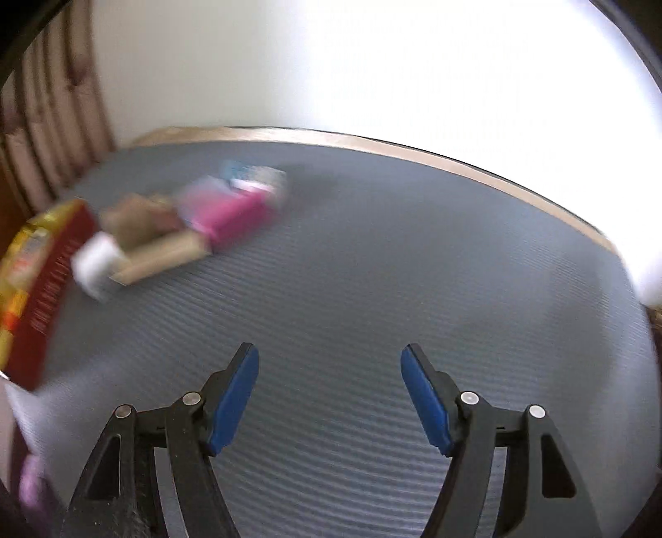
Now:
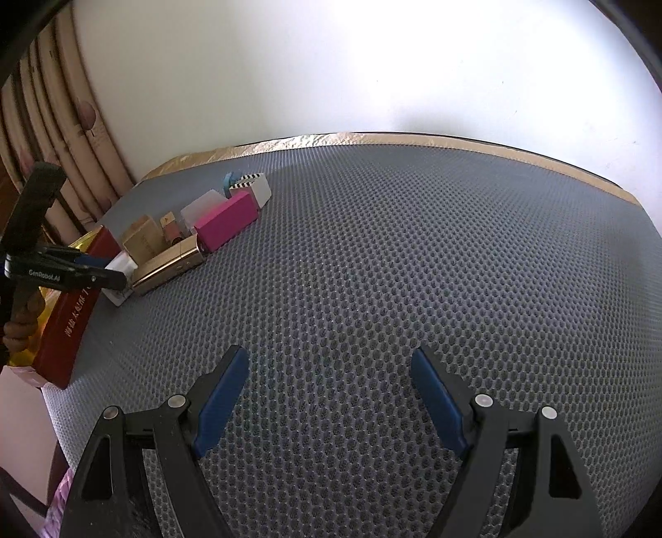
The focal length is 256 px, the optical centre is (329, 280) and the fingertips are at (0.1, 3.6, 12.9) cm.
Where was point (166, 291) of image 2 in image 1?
[155, 285]
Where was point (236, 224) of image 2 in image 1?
[241, 221]
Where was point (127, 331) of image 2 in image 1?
[108, 327]
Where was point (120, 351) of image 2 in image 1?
[101, 350]
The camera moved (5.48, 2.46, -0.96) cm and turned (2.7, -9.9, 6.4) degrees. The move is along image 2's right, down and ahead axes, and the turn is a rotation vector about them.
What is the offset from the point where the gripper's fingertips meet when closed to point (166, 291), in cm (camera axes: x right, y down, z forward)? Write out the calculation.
In image 1: (155, 285)
Lens distortion: too large to triangulate
Depth by eye ≈ 20.4 cm
Right of the camera ≈ -15.3 cm
Down from the camera ≈ 1.1 cm
From the fingertips = (right, down, depth) - fingertips = (-15.3, 1.1, 20.4) - (0.1, 3.6, 12.9) = (-15.4, -2.5, 7.5) cm
Between the fingers? no
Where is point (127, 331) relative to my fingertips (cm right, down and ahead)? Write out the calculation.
In image 1: (108, 327)
Lens distortion: too large to triangulate
Depth by eye ≈ 18.3 cm
Right of the camera ≈ -19.3 cm
Down from the camera ≈ 4.9 cm
From the fingertips = (right, down, depth) - fingertips = (-19.3, 4.9, 18.3) - (0.1, 3.6, 12.9) = (-19.4, 1.3, 5.4) cm
Between the fingers? no
